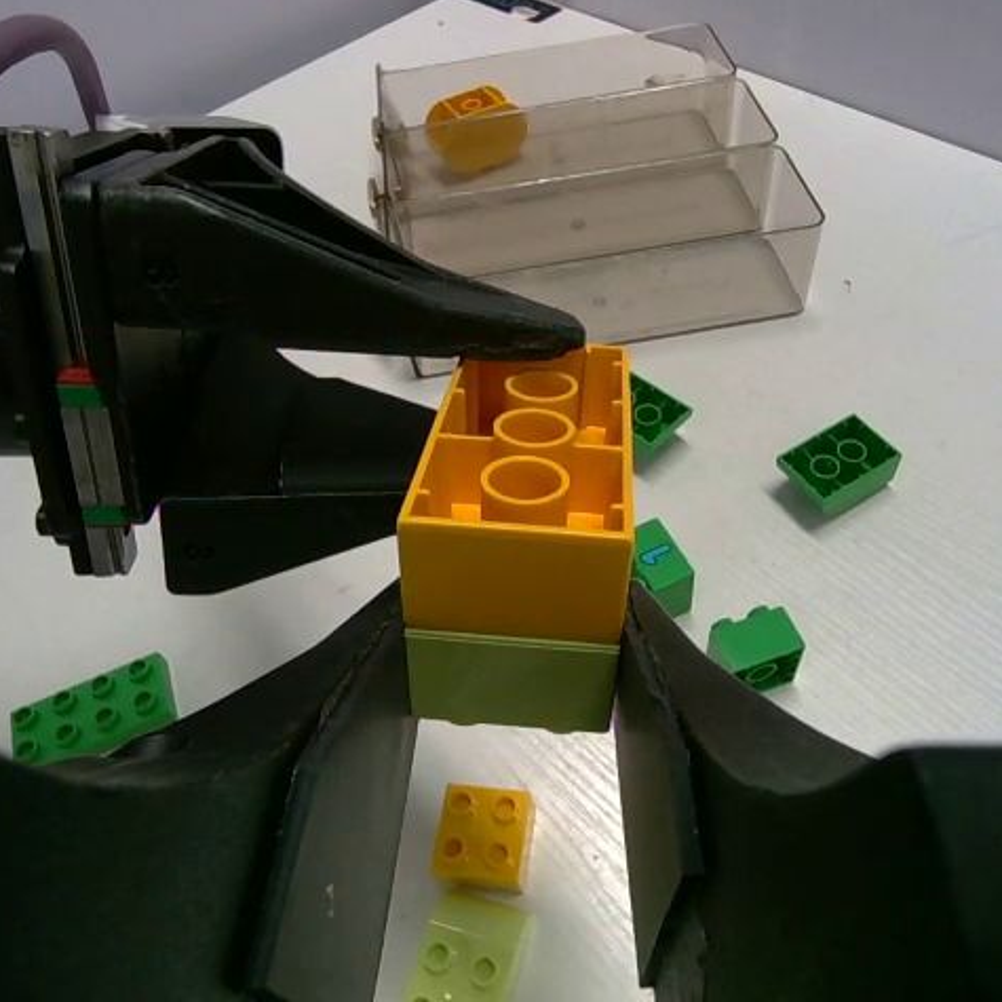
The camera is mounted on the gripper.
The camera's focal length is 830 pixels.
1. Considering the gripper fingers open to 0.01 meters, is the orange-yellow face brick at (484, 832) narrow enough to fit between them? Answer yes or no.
no
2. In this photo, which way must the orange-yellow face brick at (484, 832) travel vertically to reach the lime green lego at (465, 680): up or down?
up
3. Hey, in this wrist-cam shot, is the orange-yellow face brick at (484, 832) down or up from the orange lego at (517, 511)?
down
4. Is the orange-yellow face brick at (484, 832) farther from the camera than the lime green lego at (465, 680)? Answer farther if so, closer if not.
farther
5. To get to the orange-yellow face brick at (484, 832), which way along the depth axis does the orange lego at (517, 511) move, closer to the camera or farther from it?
farther
